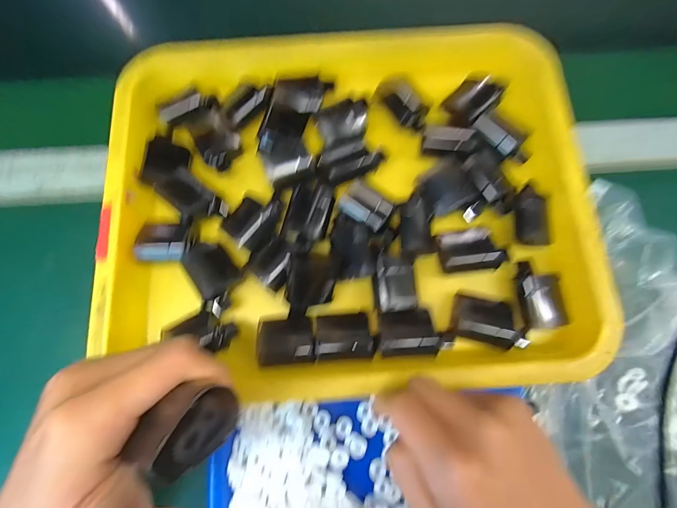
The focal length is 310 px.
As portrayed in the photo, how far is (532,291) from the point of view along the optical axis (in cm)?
23.8

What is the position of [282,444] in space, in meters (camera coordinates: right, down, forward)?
(-0.046, 0.156, 0.256)

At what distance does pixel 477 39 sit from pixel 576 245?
7.78 inches

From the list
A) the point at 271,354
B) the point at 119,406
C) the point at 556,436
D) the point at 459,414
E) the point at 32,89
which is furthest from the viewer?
the point at 32,89

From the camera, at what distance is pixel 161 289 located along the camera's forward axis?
267mm

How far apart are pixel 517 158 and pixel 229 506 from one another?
0.368 metres

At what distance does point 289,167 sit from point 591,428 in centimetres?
32.6

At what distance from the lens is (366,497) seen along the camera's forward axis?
0.251 m

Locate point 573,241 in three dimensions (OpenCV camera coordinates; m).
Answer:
(0.184, -0.010, 0.245)

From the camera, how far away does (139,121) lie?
272mm

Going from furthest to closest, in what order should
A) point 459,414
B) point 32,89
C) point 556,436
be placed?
point 32,89
point 556,436
point 459,414

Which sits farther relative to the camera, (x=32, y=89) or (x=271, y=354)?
(x=32, y=89)

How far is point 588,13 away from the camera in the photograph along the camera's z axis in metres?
0.750

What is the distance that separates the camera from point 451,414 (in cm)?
16.9

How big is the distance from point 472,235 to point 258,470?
0.841 ft

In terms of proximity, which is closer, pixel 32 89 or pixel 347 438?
pixel 347 438

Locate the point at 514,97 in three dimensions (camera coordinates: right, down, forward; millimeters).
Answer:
(160, -142, 284)

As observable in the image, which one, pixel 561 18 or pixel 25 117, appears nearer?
pixel 561 18

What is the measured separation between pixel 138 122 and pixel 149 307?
16.0cm

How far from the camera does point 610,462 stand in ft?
0.810

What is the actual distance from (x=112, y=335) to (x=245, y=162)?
176 mm

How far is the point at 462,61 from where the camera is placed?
288 millimetres

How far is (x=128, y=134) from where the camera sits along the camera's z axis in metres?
0.266
